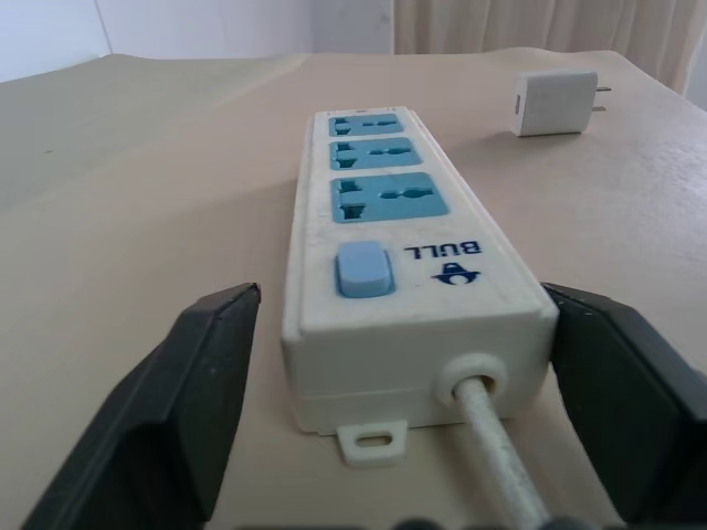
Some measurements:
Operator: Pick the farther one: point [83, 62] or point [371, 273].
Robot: point [83, 62]
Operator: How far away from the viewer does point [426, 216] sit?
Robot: roughly 12cm
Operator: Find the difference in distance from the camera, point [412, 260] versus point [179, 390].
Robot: roughly 4cm
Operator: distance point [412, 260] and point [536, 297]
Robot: roughly 3cm
